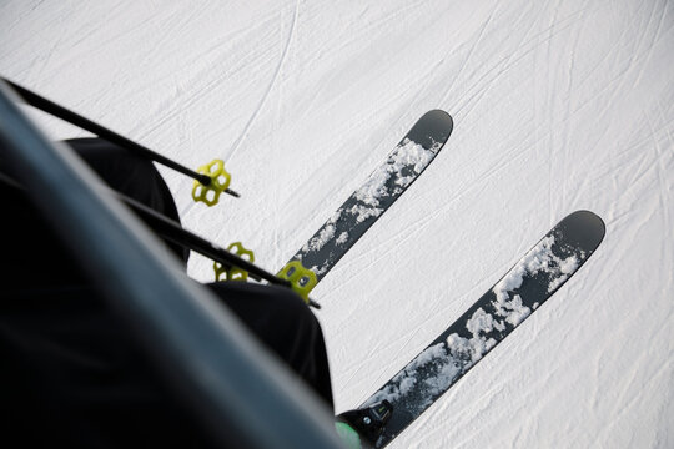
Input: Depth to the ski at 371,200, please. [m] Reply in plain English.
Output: The distance from the camera to the ski at 371,200 is 2.03 metres.
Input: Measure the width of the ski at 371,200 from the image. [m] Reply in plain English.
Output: The width of the ski at 371,200 is 0.11 metres.
